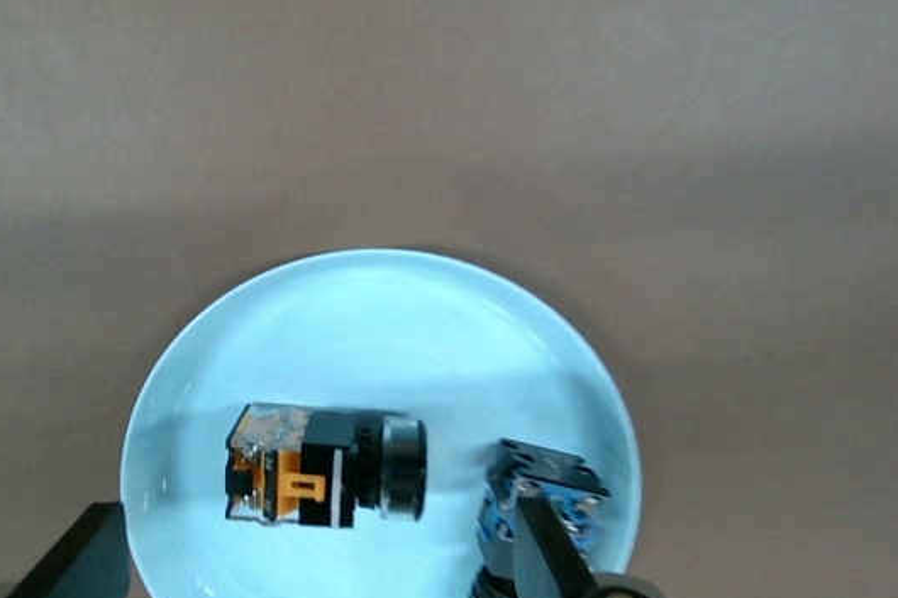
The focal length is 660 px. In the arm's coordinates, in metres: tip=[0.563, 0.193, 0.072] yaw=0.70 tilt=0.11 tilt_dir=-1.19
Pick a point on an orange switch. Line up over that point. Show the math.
Orange switch: at (322, 468)
Going straight down, the gripper lands at: (341, 418)
Gap right in the picture ≈ -0.005 m
Gap up in the picture ≈ -0.011 m
Picture right, in the arm's axes = (cos(yaw), sin(yaw)) = (cos(0.70), sin(0.70)) = (0.765, 0.644)
Picture up, in the arm's axes = (-sin(yaw), cos(yaw)) = (-0.644, 0.765)
Move = gap right * picture right + gap up * picture up = -0.005 * (0.765, 0.644) + (-0.011) * (-0.644, 0.765) = (0.003, -0.012) m
New position = tip + move = (0.563, 0.193) + (0.003, -0.012) = (0.566, 0.181) m
Length of the move = sqrt(0.003^2 + (-0.012)^2) = 0.012 m
Already lined up (within 0.02 m)? 0.012 < 0.02, so yes
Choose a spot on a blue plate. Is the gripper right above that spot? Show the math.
Blue plate: at (326, 343)
Going straight down, the gripper lands at: (341, 418)
Gap right in the picture ≈ -0.006 m
Gap up in the picture ≈ 0.019 m
Picture right, in the arm's axes = (cos(yaw), sin(yaw)) = (cos(0.70), sin(0.70)) = (0.765, 0.644)
Picture up, in the arm's axes = (-sin(yaw), cos(yaw)) = (-0.644, 0.765)
Move = gap right * picture right + gap up * picture up = -0.006 * (0.765, 0.644) + 0.019 * (-0.644, 0.765) = (-0.017, 0.011) m
New position = tip + move = (0.563, 0.193) + (-0.017, 0.011) = (0.546, 0.204) m
Length of the move = sqrt((-0.017)^2 + 0.011^2) = 0.02025 m
Lined up (within 0.02 m)? 0.02025 >= 0.02, so no
